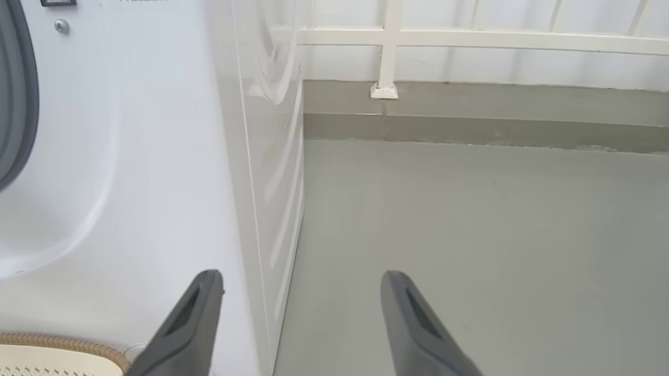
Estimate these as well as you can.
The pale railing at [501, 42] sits 1.17 meters from the camera.
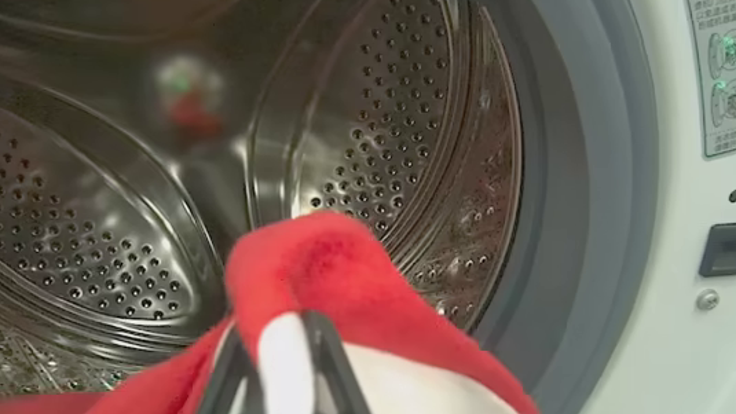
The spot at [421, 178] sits 0.60 meters from the camera.
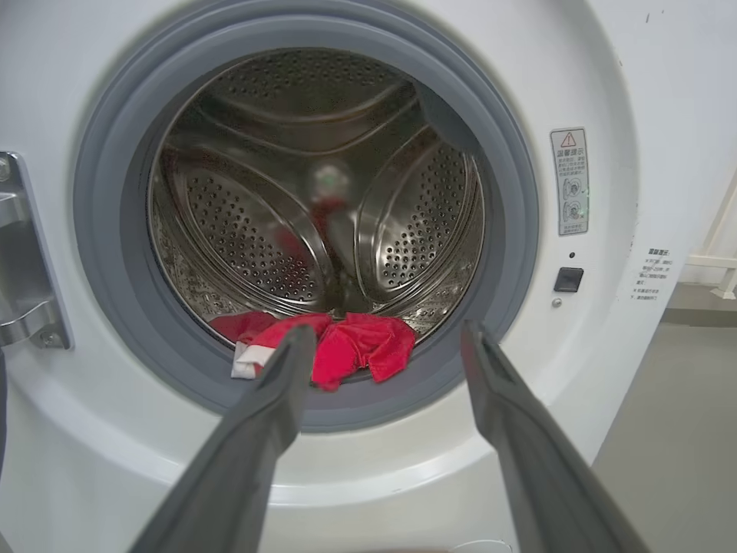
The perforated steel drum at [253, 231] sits 0.65 meters from the camera.
